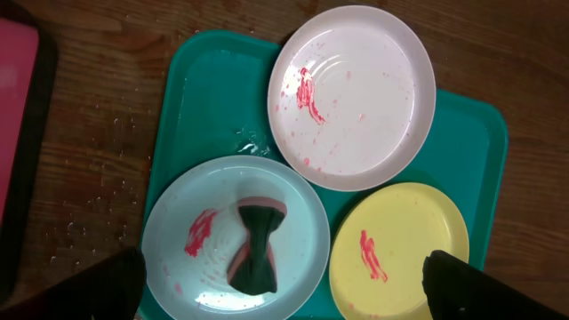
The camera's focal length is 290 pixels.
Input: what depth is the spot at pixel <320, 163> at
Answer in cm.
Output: About 31.6 cm.
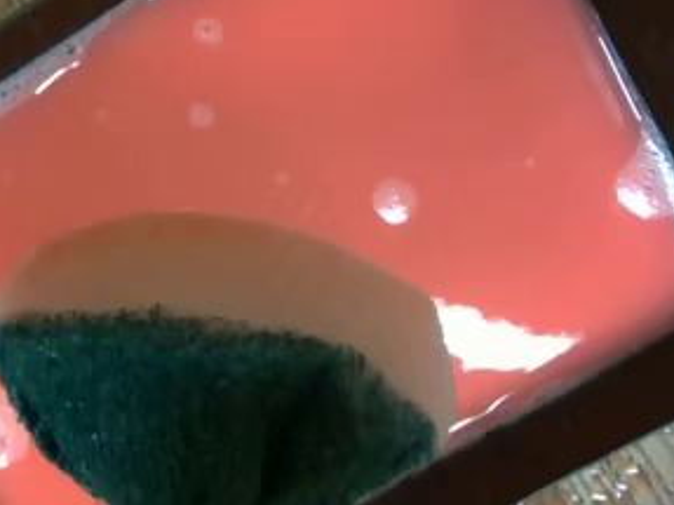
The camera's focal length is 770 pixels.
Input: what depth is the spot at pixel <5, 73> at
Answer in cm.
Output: About 21.4 cm.
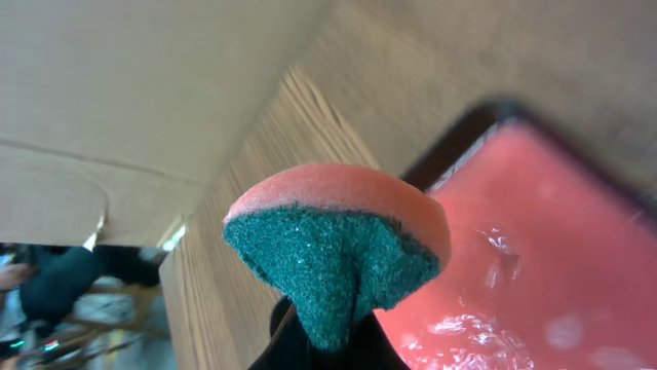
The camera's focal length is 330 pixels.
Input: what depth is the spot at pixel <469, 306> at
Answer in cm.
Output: About 22.5 cm.
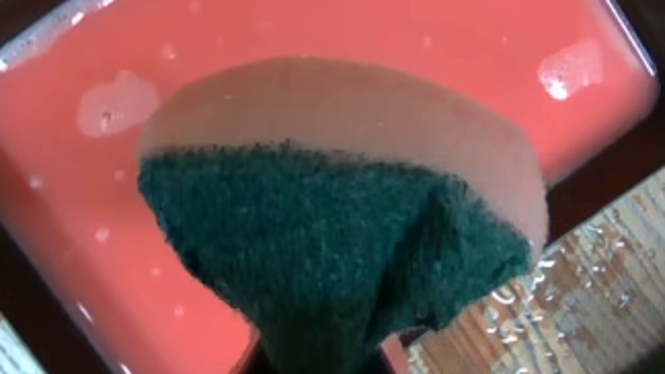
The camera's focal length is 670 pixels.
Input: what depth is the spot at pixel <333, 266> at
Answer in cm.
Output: About 7.6 cm.
